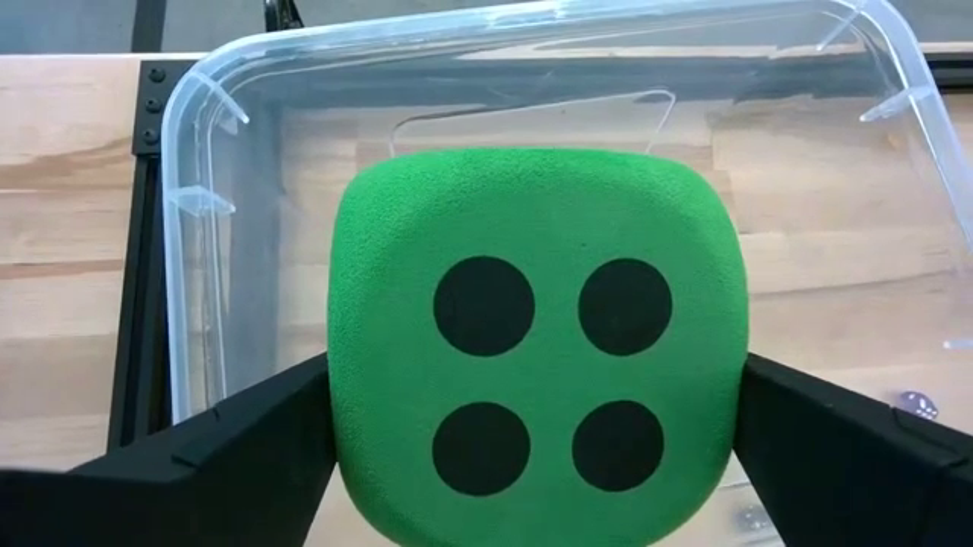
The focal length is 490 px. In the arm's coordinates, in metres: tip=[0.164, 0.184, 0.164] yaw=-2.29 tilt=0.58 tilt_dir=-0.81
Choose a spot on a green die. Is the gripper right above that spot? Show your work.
Green die: pixel (535, 386)
Going straight down, the gripper lands at: (536, 363)
Gap right in the picture ≈ -0.004 m
Gap up in the picture ≈ -0.006 m
Picture right, in the arm's axes = (cos(yaw), sin(yaw)) = (cos(-2.29), sin(-2.29)) = (-0.659, -0.752)
Picture up, in the arm's axes = (-sin(yaw), cos(yaw)) = (0.752, -0.659)
Move = gap right × picture right + gap up × picture up = -0.004 × (-0.659, -0.752) + (-0.006) × (0.752, -0.659) = (-0.002, 0.007) m
Goal = tip + move = (0.164, 0.184) + (-0.002, 0.007) = (0.162, 0.191) m
Length of the move = √((-0.002)² + 0.007²) = 0.007 m
Lined up (within 0.02 m)? 0.007 < 0.02, so yes
